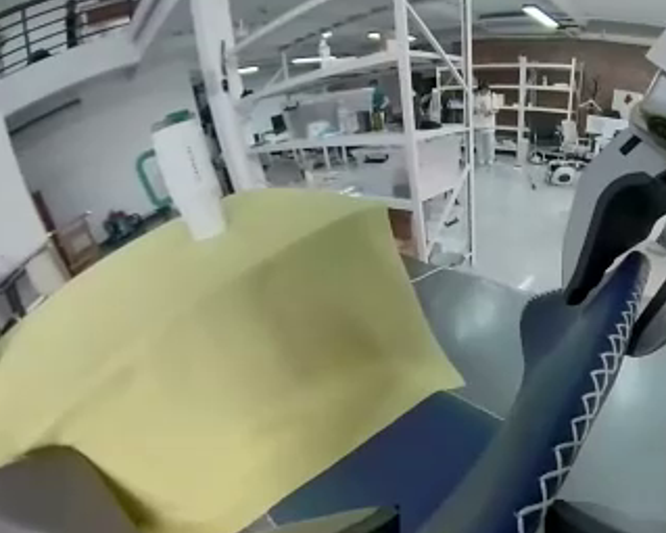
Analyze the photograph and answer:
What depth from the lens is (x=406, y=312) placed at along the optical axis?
0.651m

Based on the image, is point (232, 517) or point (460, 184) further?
point (460, 184)

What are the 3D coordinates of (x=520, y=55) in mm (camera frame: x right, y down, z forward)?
(2972, -4147, 4884)

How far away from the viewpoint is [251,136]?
3.151 metres

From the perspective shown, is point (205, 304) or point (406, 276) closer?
point (205, 304)

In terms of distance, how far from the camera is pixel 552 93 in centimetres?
476.0

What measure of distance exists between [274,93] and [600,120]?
379.8 centimetres

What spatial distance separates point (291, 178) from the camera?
3.261m

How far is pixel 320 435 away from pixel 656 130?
56.6 cm

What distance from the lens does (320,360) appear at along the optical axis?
55.4 centimetres

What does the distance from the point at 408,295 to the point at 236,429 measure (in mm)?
415

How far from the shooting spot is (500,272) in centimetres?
207.8

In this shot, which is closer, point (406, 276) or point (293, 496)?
point (293, 496)

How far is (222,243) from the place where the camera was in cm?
64.2

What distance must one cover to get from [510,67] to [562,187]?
10.241 feet

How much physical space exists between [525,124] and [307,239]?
6474 mm

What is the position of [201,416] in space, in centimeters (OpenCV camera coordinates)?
(-20.2, 20.1, 44.4)

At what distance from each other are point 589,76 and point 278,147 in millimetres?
5457

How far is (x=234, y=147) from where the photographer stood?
312.9 centimetres

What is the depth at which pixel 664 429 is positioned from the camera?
58.8cm

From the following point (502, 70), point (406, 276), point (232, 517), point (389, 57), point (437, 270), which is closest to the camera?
point (232, 517)

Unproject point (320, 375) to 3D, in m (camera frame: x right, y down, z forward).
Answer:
(-0.029, 0.184, 0.546)

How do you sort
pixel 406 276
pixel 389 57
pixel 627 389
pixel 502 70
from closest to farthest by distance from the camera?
1. pixel 406 276
2. pixel 627 389
3. pixel 389 57
4. pixel 502 70
